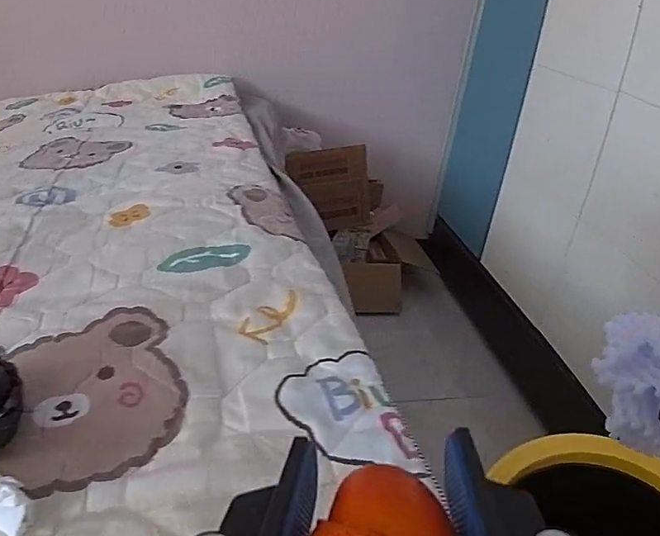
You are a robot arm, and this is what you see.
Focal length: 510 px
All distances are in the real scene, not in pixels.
**Question:** From pixel column 266, row 111, how far is pixel column 281, row 524?
**Answer:** 135 cm.

**Question:** Now determine: pixel column 281, row 524 or pixel column 266, row 111, which is farther from the camera?
**Answer:** Pixel column 266, row 111.

**Question:** Tell me: pixel column 648, row 170 or pixel column 348, row 234, which is nearer the camera?
**Answer:** Pixel column 648, row 170.

**Question:** Distance, pixel column 348, row 234 to pixel column 315, row 168?
**Answer:** 30 cm.

**Question:** Relative to pixel column 214, row 437, how far back does pixel column 379, row 41 sit?
**Answer:** 121 cm.

**Question:** Is pixel column 315, row 168 less than 60 cm out from the lens? (Y/N)
**Answer:** N.

**Question:** Give the 3D distance separating pixel column 379, row 41 and pixel column 214, row 437.
**Answer:** 150 cm.

